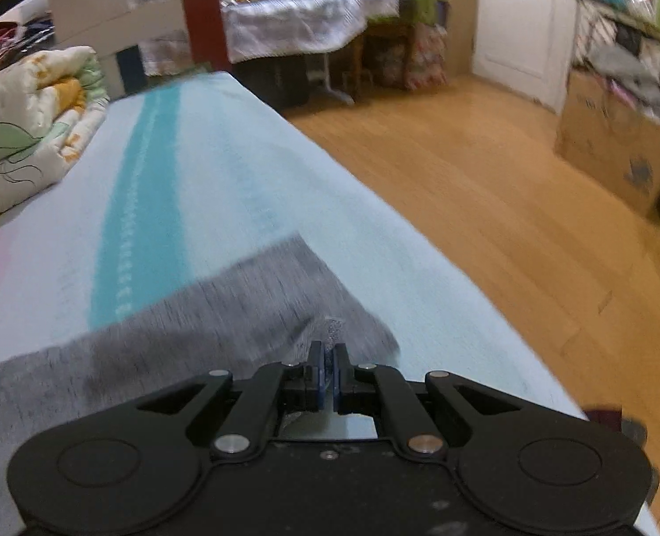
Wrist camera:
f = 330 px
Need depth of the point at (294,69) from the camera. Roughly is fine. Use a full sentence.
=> The camera sees the point at (294,69) at a depth of 144 cm.
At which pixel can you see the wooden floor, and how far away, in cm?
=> (476,191), 102 cm
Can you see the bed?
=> Yes.
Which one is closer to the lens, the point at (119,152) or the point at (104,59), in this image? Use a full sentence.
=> In the comparison between the point at (119,152) and the point at (104,59), the closer to the camera is the point at (119,152).
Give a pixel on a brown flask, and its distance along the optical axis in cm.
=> I can't find the brown flask in this picture.
